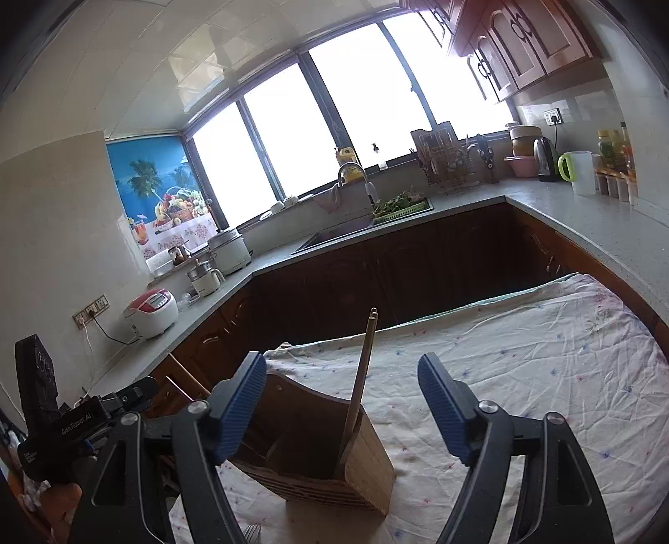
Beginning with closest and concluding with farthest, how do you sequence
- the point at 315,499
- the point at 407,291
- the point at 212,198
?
the point at 315,499 → the point at 407,291 → the point at 212,198

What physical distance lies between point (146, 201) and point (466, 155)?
2.200 metres

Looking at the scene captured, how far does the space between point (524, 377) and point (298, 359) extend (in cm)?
45.3

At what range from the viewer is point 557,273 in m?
0.574

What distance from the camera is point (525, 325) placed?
356mm

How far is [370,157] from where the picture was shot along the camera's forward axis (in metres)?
1.687

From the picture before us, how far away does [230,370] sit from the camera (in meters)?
1.175

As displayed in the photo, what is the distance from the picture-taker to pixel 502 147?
1173 millimetres

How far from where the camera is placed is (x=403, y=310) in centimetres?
134.2

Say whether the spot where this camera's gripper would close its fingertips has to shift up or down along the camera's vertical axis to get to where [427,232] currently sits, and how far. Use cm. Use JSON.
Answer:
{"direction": "up", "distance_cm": 28.4}

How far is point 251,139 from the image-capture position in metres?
1.822

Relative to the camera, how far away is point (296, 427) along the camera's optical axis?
0.218 metres

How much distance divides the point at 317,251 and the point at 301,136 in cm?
110.7

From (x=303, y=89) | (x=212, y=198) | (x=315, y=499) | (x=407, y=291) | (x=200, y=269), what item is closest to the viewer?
(x=315, y=499)

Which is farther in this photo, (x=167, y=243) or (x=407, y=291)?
(x=167, y=243)

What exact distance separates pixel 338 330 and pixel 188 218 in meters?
1.566

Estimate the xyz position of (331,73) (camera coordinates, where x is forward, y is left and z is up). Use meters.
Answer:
(1.444, 0.066, 1.610)

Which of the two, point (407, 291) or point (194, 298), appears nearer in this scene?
point (407, 291)

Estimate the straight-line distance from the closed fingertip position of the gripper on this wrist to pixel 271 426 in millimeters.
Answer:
176

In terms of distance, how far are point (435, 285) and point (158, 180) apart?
2.164 metres

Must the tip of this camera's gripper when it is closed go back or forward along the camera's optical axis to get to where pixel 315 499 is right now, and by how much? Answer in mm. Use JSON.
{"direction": "forward", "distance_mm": 79}

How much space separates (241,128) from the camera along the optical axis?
70.84 inches

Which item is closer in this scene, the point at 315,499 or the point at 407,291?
the point at 315,499

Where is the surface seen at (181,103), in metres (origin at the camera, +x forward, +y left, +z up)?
(1.414, 1.314, 1.517)

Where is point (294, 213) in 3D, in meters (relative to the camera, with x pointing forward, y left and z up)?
(1.843, 0.338, 0.545)

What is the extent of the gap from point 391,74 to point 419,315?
1676 millimetres

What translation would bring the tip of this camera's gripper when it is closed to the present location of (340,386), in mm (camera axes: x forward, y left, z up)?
(300, 0, -138)
